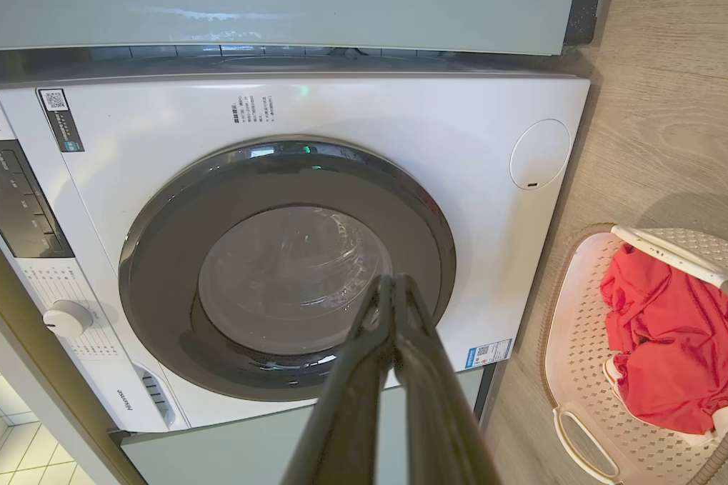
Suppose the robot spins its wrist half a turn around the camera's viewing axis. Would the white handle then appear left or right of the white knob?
left
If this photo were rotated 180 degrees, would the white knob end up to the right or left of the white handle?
right
